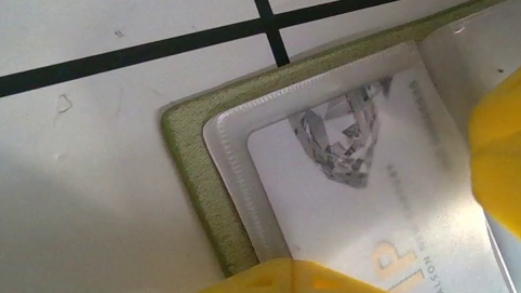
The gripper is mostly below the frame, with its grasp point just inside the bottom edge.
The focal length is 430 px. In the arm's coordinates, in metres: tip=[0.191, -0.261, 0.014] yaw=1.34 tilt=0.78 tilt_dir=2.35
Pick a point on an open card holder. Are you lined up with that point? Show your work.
Open card holder: at (192, 177)
Going straight down, the gripper lands at: (274, 277)
Offset right in the image: about -0.020 m
Offset up in the image: about 0.023 m
Image right, in the arm's axes = (cos(yaw), sin(yaw)) = (cos(1.34), sin(1.34)) = (0.229, 0.973)
Image up, in the arm's axes = (-sin(yaw), cos(yaw)) = (-0.973, 0.229)
Move = offset right * image right + offset up * image up = -0.020 * (0.229, 0.973) + 0.023 * (-0.973, 0.229) = (-0.027, -0.014) m
Goal = tip + move = (0.191, -0.261) + (-0.027, -0.014) = (0.164, -0.275) m
Length of the move = sqrt((-0.027)^2 + (-0.014)^2) = 0.030 m
Lined up (within 0.02 m)? 0.030 >= 0.02, so no
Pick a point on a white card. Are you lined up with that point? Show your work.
White card: at (371, 211)
Going straight down, the gripper lands at: (274, 277)
Offset right in the image: about 0.022 m
Offset up in the image: about 0.015 m
Image right, in the arm's axes = (cos(yaw), sin(yaw)) = (cos(1.34), sin(1.34)) = (0.229, 0.973)
Image up, in the arm's axes = (-sin(yaw), cos(yaw)) = (-0.973, 0.229)
Move = offset right * image right + offset up * image up = 0.022 * (0.229, 0.973) + 0.015 * (-0.973, 0.229) = (-0.010, 0.025) m
Goal = tip + move = (0.191, -0.261) + (-0.010, 0.025) = (0.181, -0.236) m
Length of the move = sqrt((-0.010)^2 + 0.025^2) = 0.027 m
Lined up (within 0.02 m)? 0.027 >= 0.02, so no
